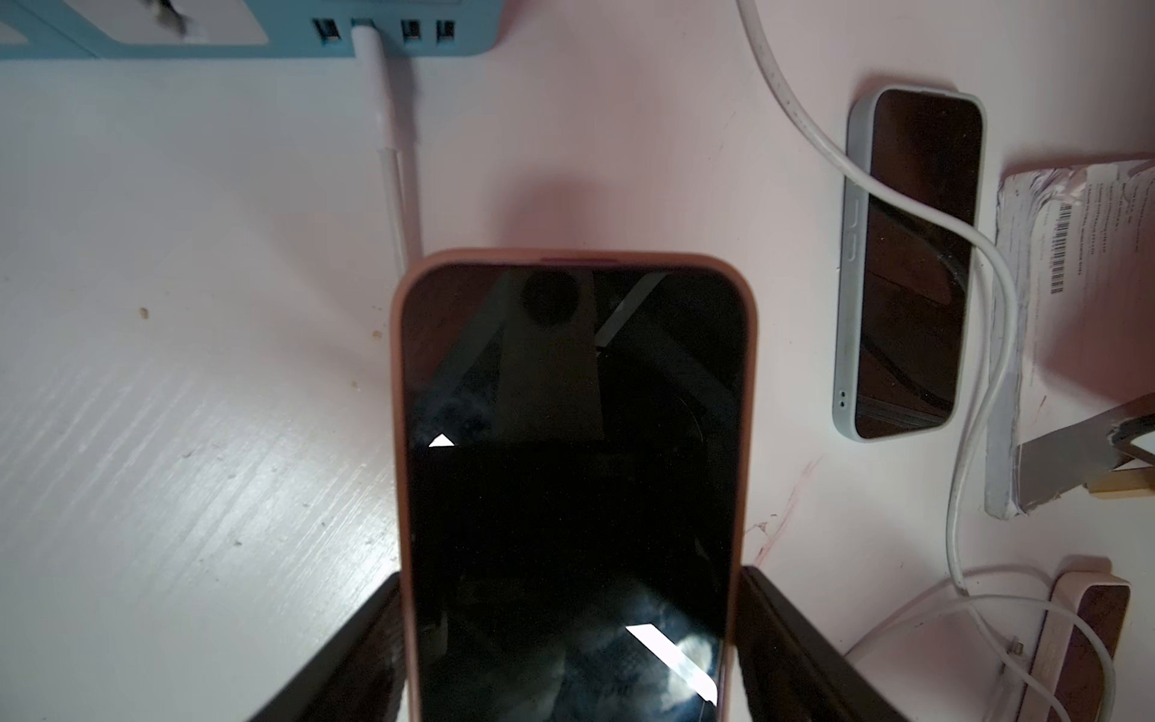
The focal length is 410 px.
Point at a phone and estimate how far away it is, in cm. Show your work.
Position in the image: (575, 364)
Endpoints: (397, 485), (745, 485)
Size in the image = 745 - 397 = 348 px
True size: about 7.1 cm
Depth = focal length * true size / size in the image = 410 * 7.1 / 348 = 8.4 cm
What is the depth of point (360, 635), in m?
0.073
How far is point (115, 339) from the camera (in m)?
0.113
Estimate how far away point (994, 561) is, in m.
0.252
